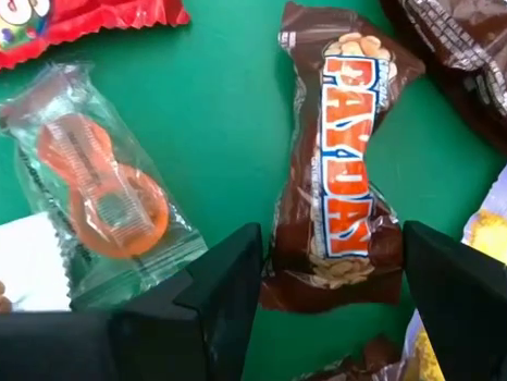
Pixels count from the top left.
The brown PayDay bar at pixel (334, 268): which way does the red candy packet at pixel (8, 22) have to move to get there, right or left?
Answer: right
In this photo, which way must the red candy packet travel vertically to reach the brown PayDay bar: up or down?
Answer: down
